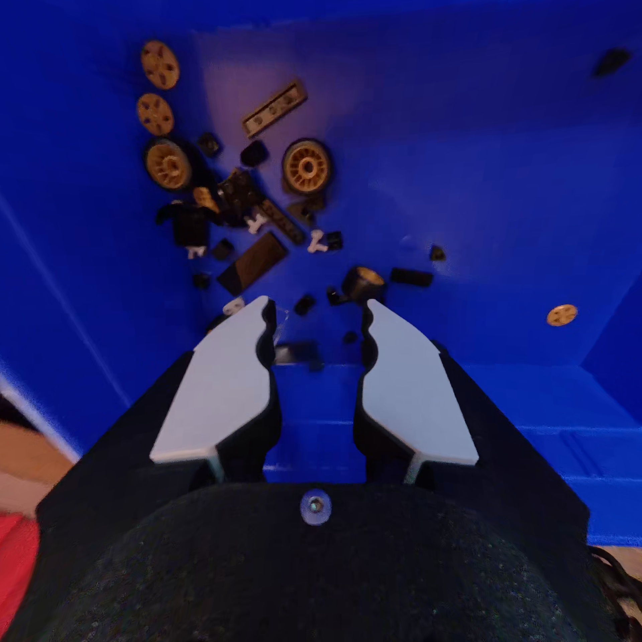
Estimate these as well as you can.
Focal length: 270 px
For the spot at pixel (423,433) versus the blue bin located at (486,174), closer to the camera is the spot at pixel (423,433).
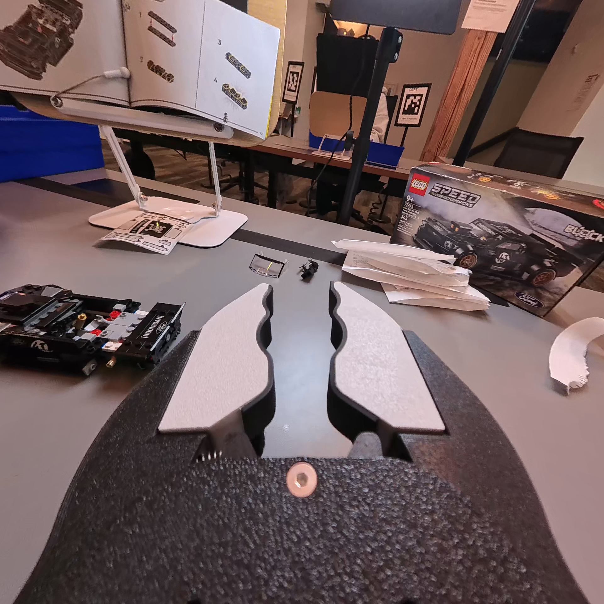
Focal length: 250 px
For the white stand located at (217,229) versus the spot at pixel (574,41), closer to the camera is the white stand located at (217,229).
